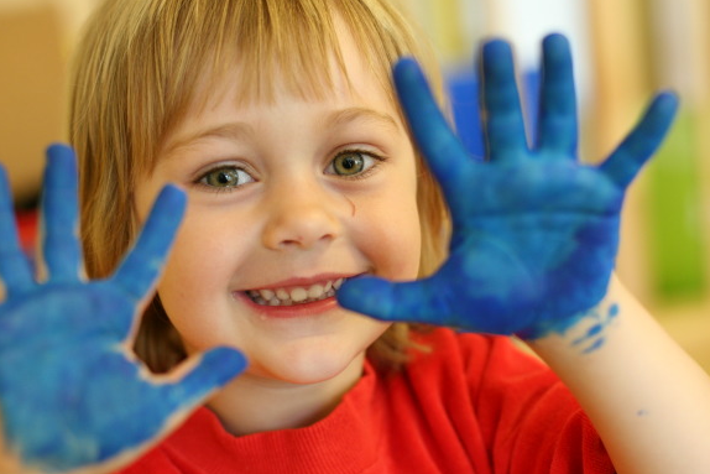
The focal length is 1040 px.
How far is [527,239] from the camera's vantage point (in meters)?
0.59

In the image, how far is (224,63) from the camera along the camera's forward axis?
750 mm

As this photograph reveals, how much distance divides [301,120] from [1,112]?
1.60 metres

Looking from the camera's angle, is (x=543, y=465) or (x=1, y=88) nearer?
(x=543, y=465)

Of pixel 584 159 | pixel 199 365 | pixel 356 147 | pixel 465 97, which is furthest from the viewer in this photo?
pixel 584 159

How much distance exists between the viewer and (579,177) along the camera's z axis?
1.95 feet

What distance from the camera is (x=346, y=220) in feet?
2.47

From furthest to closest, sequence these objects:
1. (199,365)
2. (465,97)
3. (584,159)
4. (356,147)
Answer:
(584,159) > (465,97) > (356,147) > (199,365)

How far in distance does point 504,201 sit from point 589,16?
1.82 m

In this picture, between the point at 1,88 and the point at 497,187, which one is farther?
the point at 1,88

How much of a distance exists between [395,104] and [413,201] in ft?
0.25

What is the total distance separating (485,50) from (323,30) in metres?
0.20

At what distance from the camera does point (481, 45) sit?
1.97 feet

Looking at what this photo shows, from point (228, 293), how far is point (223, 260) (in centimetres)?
3

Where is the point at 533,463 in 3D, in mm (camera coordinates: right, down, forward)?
(137, 174, 797)

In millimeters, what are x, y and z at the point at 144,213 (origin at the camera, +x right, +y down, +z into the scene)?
(-163, -18, 808)

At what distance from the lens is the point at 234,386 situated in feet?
2.74

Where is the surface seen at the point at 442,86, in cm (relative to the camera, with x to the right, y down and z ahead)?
(8, -15, 100)

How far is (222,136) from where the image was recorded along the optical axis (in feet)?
2.43

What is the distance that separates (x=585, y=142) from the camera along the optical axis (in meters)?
2.41

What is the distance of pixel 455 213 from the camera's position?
60cm

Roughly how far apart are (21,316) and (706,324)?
210 centimetres

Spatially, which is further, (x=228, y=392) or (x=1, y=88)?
(x=1, y=88)
